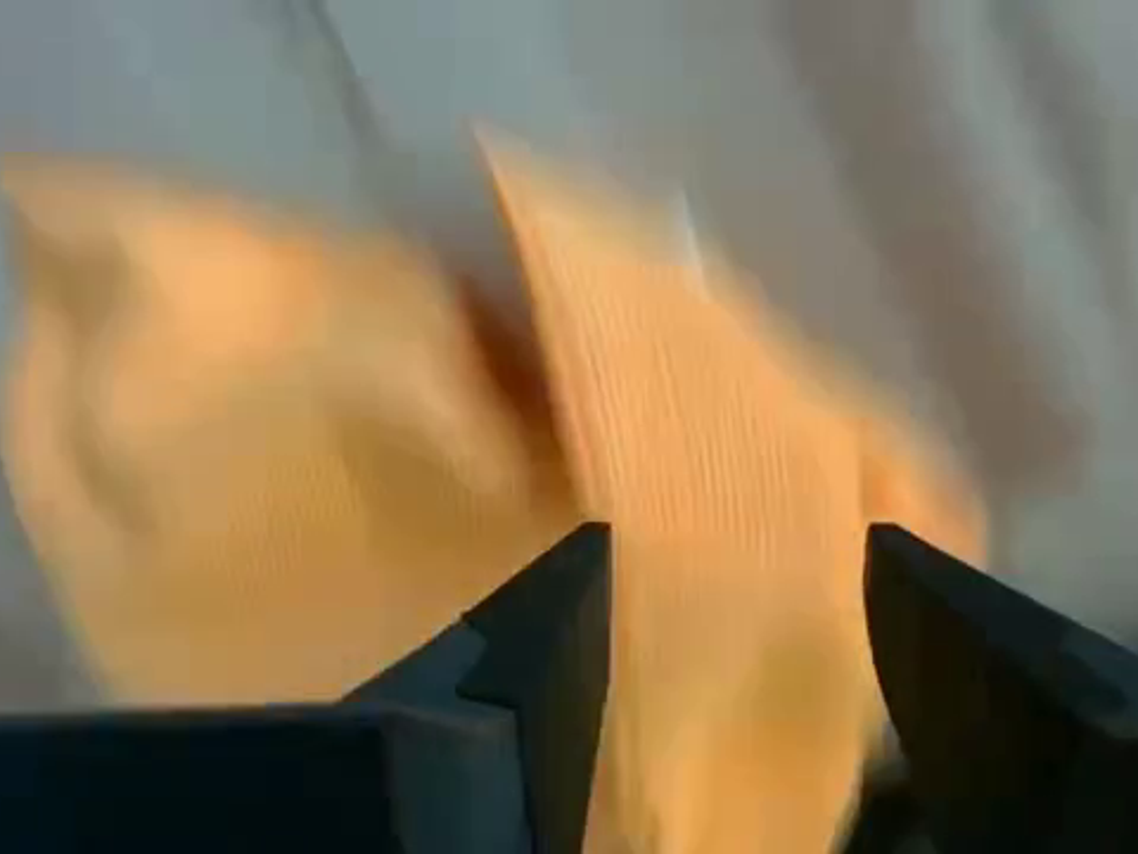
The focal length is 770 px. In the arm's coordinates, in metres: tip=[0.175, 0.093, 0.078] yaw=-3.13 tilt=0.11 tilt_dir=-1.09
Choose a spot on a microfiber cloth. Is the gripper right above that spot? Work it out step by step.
Microfiber cloth: pixel (683, 478)
Where the gripper would land: (747, 464)
Error right in the picture ≈ -0.012 m
Error up in the picture ≈ -0.001 m
Picture right, in the arm's axes = (cos(yaw), sin(yaw)) = (cos(-3.13), sin(-3.13)) = (-1.000, -0.012)
Picture up, in the arm's axes = (-sin(yaw), cos(yaw)) = (0.012, -1.000)
Move = error right × picture right + error up × picture up = -0.012 × (-1.000, -0.012) + (-0.001) × (0.012, -1.000) = (0.012, 0.001) m
New position = tip + move = (0.175, 0.093) + (0.012, 0.001) = (0.187, 0.094) m
Length of the move = √(0.012² + 0.001²) = 0.012 m
Lined up (within 0.02 m)? 0.012 < 0.02, so yes
